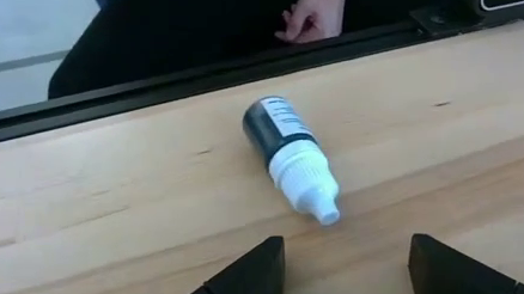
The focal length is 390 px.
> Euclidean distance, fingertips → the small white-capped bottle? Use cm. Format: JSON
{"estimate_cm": 4.1}
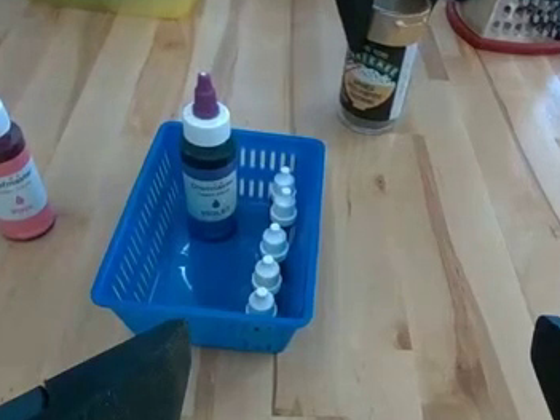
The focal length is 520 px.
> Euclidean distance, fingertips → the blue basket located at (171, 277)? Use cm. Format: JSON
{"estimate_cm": 25.8}
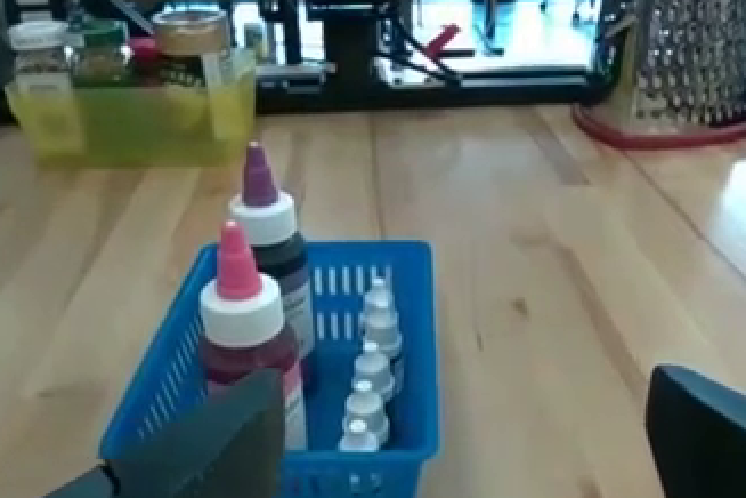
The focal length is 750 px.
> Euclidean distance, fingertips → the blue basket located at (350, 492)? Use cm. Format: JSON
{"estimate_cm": 15.7}
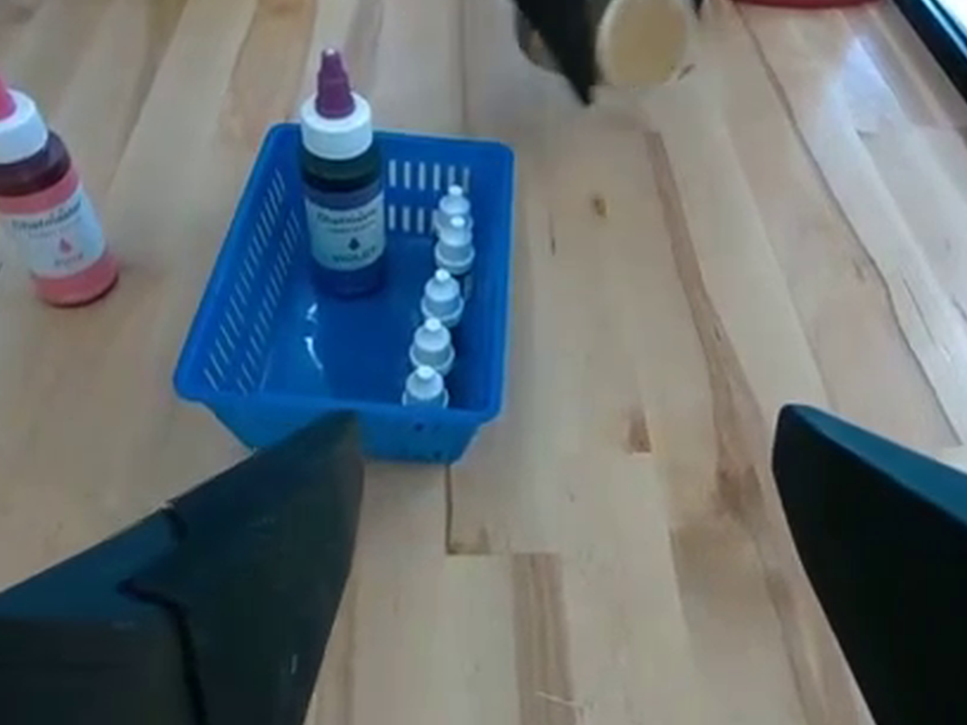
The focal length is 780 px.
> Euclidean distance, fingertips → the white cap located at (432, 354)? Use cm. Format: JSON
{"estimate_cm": 19.4}
